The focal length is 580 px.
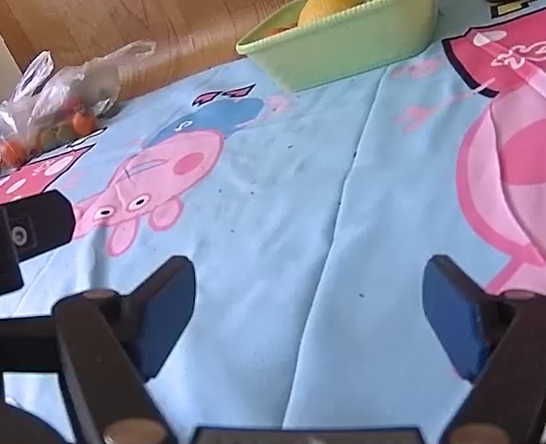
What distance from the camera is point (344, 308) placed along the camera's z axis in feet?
0.765

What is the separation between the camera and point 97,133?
0.669m

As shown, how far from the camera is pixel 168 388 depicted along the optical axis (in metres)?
0.239

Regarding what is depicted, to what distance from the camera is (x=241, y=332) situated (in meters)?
0.248

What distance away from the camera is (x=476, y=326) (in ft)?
0.300

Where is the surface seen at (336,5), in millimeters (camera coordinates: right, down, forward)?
(50, -171, 437)

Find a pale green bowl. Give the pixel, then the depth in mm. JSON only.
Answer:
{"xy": [352, 36], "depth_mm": 410}

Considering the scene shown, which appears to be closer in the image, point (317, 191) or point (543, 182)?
point (543, 182)

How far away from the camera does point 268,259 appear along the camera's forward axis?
11.19 inches

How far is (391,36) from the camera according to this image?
0.406 metres

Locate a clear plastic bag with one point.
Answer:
[52,105]

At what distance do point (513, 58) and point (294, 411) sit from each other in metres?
0.253

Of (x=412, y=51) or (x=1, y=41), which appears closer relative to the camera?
(x=412, y=51)

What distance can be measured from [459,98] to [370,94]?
80mm

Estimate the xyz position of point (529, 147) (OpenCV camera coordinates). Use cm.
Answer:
(11.9, -3.2, 25.0)

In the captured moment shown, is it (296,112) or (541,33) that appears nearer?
(541,33)

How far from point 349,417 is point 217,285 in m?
0.118

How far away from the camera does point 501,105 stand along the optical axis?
0.292 meters

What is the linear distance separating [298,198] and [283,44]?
0.164 meters
